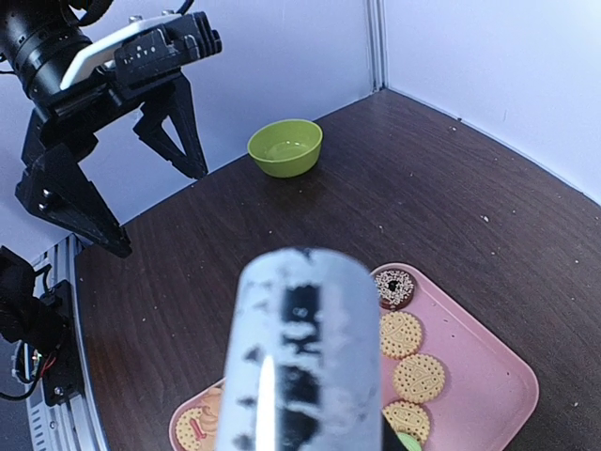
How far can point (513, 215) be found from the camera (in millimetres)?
361

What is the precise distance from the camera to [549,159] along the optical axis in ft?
1.359

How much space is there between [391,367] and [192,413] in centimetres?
19.5

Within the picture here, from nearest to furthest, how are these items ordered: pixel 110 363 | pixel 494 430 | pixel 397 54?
pixel 494 430
pixel 110 363
pixel 397 54

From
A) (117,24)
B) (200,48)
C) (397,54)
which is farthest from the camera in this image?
(397,54)

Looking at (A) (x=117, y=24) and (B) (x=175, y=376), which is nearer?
(B) (x=175, y=376)

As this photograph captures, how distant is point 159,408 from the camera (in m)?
0.271

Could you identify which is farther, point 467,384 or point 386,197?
point 386,197

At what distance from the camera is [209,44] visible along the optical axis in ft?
0.429

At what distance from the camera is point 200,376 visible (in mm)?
292

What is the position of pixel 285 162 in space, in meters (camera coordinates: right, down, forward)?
(-0.027, -0.083, 0.426)

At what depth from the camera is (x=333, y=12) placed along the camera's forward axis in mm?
525

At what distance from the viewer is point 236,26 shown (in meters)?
0.450

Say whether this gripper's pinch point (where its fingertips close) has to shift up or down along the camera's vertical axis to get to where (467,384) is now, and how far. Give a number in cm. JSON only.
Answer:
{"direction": "down", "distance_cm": 9.4}

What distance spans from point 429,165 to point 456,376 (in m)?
0.308

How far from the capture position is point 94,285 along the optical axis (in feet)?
1.303

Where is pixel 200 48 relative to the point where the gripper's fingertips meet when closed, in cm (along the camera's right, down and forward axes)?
(-5.0, -13.5, 3.4)

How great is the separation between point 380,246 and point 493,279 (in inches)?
5.48

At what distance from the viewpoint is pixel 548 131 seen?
0.391m

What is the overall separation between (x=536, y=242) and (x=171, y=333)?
1.499ft

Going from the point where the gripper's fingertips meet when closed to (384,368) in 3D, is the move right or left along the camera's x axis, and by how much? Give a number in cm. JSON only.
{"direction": "right", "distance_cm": 7.2}

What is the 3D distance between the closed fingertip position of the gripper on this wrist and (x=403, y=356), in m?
0.207

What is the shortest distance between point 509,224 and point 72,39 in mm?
480

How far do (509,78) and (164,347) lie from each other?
625mm

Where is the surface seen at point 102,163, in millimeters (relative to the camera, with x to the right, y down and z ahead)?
(-333, -98, 446)

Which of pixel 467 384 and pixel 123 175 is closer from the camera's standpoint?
pixel 467 384

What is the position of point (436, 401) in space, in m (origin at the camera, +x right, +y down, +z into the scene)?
(0.117, 0.159, 0.238)
